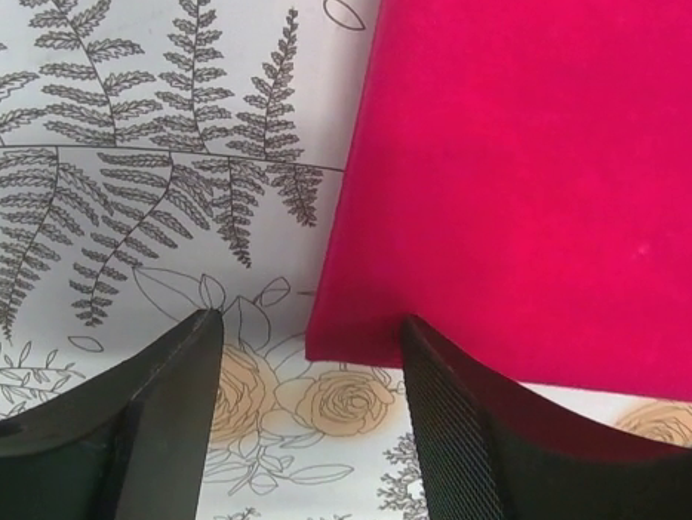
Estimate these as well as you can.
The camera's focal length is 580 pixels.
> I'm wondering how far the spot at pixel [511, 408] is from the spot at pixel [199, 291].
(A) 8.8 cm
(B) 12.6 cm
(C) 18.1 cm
(A) 8.8 cm
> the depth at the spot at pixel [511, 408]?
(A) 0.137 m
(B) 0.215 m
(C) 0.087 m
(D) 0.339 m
(C) 0.087 m
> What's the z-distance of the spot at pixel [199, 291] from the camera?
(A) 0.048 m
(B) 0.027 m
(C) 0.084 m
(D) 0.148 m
(D) 0.148 m
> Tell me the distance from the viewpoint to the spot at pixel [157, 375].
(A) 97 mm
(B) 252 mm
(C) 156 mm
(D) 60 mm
(A) 97 mm
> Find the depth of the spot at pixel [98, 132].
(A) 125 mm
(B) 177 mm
(A) 125 mm
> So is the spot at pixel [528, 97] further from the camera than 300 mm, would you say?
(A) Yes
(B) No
(B) No
